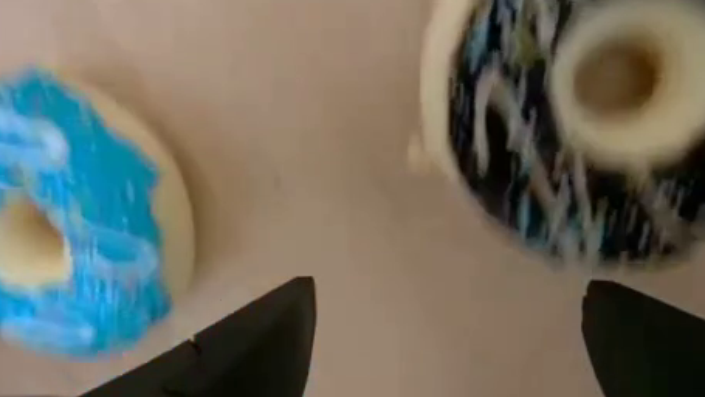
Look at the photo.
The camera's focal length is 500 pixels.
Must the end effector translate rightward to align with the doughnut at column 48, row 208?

no

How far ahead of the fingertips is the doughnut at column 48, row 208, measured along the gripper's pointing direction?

0.028 m

